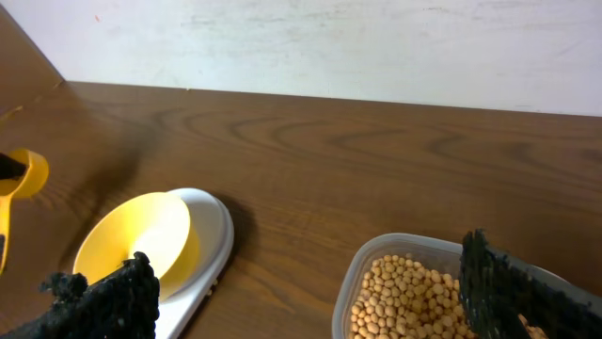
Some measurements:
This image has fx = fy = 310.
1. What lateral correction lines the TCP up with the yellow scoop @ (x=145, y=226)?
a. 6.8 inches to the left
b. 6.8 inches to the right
a
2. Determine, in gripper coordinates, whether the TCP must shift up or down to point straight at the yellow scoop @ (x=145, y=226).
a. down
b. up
a
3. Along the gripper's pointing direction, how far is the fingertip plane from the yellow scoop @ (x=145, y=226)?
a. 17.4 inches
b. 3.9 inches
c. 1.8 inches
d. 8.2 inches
d
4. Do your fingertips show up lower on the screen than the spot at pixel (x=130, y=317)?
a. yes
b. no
b
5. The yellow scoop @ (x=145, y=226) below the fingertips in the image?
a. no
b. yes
a
